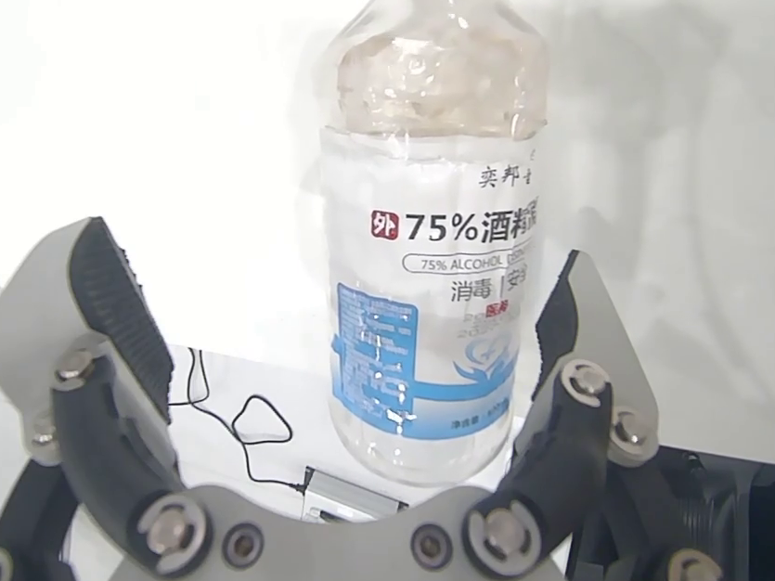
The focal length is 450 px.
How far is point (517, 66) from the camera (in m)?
0.098
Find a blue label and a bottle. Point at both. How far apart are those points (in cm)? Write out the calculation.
Blue label: pixel (377, 383), depth ≈ 11.5 cm
Bottle: pixel (430, 159), depth ≈ 9.5 cm
Gap across the image ≈ 5.6 cm
Depth gap = 11.5 - 9.5 = 2.0 cm
Distance = sqrt(gap across the image^2 + depth gap^2) = sqrt(5.6^2 + 2.0^2) = 5.9 cm
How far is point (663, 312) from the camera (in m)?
0.158
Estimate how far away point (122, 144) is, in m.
0.206
